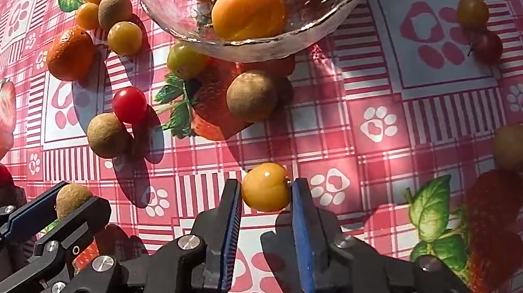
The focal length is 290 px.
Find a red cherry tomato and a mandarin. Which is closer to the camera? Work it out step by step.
Red cherry tomato: pixel (128, 104), depth ~ 14.9 cm
Mandarin: pixel (249, 10), depth ~ 12.5 cm
Comparison: 12.5 < 14.9
Closer: mandarin
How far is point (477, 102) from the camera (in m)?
0.127
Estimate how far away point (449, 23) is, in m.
0.138
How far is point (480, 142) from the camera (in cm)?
12.3
